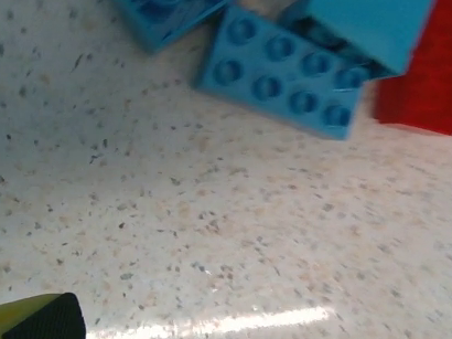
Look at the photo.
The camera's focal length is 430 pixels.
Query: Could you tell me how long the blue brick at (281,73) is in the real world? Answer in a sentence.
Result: From one end to the other, the blue brick at (281,73) is roughly 6.4 centimetres.
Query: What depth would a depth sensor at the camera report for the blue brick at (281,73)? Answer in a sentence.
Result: Measured from the camera, the blue brick at (281,73) is 16.4 centimetres away.
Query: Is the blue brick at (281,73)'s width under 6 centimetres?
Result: Yes
